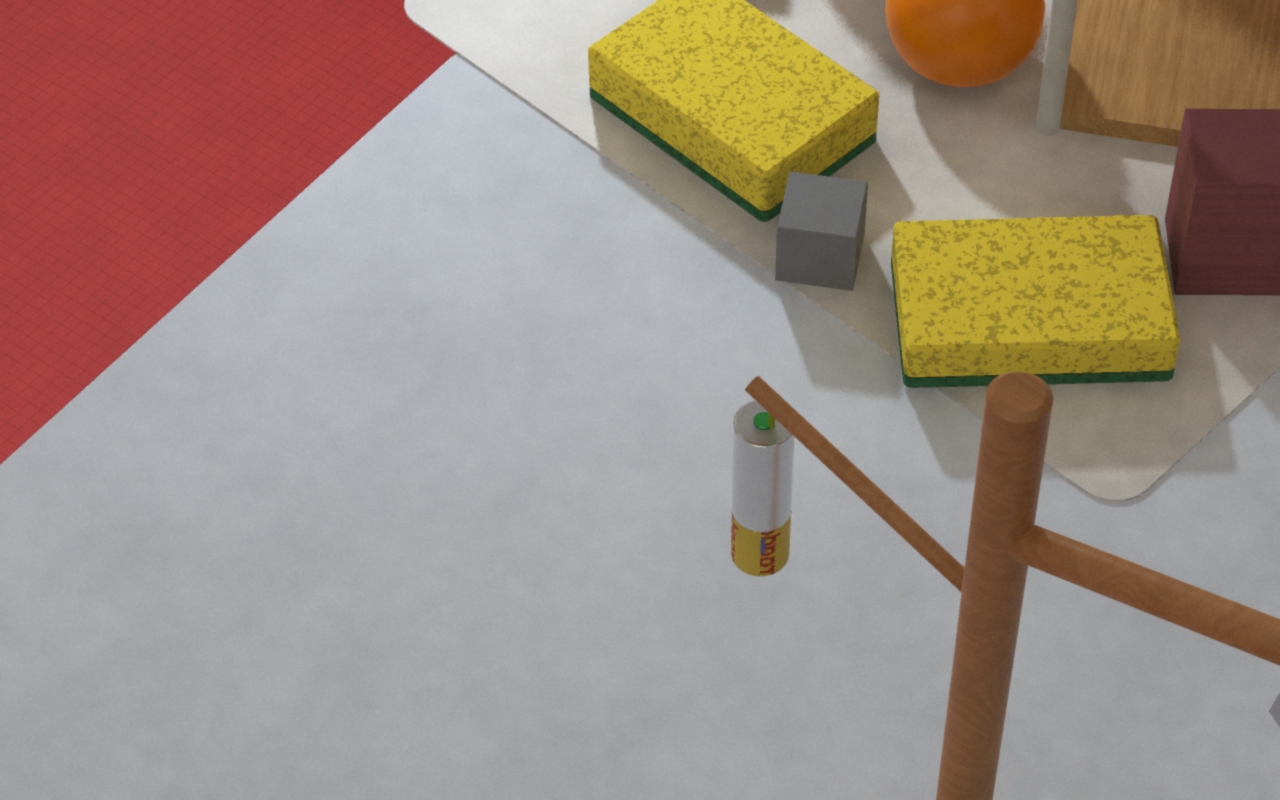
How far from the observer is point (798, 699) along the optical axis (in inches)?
43.64

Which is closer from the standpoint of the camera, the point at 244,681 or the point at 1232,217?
the point at 244,681

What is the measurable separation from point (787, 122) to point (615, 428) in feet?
0.541

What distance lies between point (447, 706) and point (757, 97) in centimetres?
32.2

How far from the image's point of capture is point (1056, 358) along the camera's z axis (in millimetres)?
1190

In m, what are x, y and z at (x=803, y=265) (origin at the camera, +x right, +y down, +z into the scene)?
(0.069, -0.057, 1.231)

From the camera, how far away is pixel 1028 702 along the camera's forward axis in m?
1.106

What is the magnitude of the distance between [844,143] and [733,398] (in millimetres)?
141

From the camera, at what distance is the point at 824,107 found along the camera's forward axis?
1.265 meters

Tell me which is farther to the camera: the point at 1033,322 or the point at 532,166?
the point at 532,166

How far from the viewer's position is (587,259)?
1254mm

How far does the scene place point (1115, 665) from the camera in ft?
3.663

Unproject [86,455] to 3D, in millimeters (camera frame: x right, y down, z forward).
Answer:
(-226, 23, 1189)

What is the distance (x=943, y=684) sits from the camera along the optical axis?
3.648ft

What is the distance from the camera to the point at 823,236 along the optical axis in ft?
3.986

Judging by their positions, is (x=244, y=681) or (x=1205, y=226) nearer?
(x=244, y=681)

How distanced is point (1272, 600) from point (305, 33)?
1.636 m

